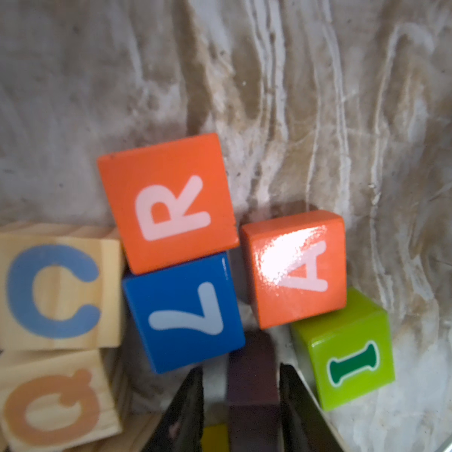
If the dark block at <253, 421> and the blue block at <183, 298> swapped places, on which side of the blue block at <183, 298> would the dark block at <253, 421> then be in the image, left or right? left
Turn the photo upside down with a half-turn. Is the blue block at <183, 298> then to the right or left of the dark block at <253, 421>? right
With pixel rows counted downward from the top edge, which has the larger row number, the dark block at <253, 421> or the blue block at <183, 298>? the dark block
If detections are sorted by top-left-origin y in ascending order, which comes first, the dark block at <253, 421> or the blue block at <183, 298>? the blue block
